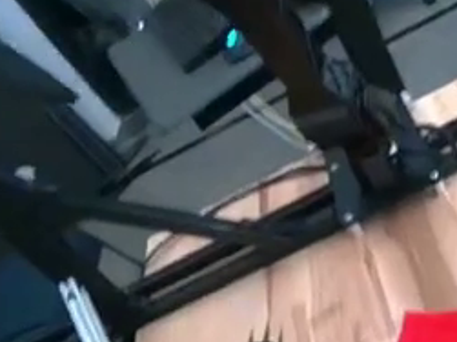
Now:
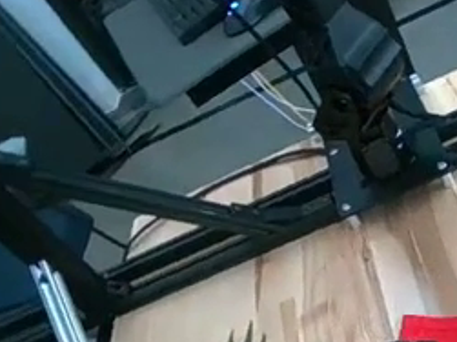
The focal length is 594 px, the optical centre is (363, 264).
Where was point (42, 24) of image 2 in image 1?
[42, 57]
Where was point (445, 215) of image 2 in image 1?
[438, 220]
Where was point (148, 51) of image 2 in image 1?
[152, 81]
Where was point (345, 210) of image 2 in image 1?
[346, 219]
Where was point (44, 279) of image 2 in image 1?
[72, 295]
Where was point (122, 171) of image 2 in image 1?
[128, 195]
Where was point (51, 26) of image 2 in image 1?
[51, 58]
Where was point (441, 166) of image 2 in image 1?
[433, 176]
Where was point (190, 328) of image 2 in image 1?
[208, 335]
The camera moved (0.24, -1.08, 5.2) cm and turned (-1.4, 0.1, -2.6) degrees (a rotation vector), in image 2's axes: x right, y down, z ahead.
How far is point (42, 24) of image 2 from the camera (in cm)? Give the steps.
In image 1: (42, 57)
Lens distortion: small
With the camera's turn undone = (42, 57) rotated by (1.4, -0.1, 2.6) degrees = (48, 26)
Disparity in x = 48 - 42 = 6 px, too small to triangulate
Depth by eye: about 298.4 cm
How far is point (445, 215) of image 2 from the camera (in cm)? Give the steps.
In image 1: (438, 220)
Lens distortion: small
With the camera's turn undone = (438, 220) rotated by (1.4, -0.1, 2.6) degrees = (439, 209)
Disparity in x = 439 - 445 = -6 px, too small to triangulate
Depth by eye: about 58.5 cm
